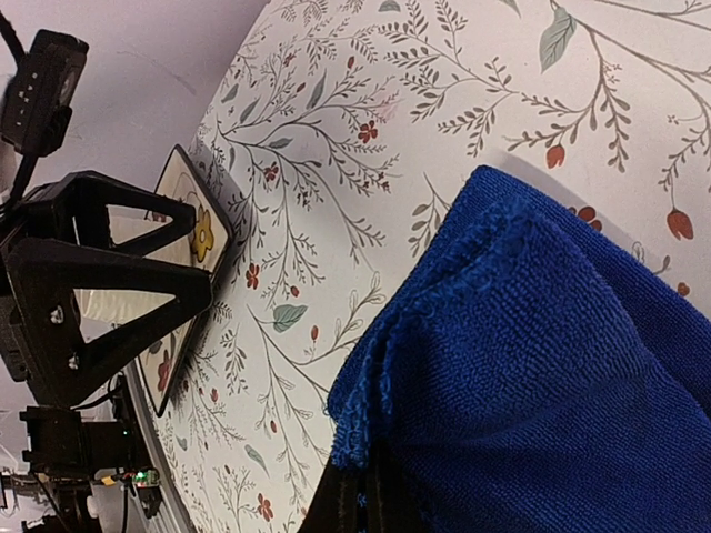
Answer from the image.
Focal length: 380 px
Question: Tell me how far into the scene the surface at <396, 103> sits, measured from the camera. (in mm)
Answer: 196 millimeters

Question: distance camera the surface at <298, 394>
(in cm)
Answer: 21.0 centimeters

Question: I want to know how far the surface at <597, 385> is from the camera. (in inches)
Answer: 3.6 inches

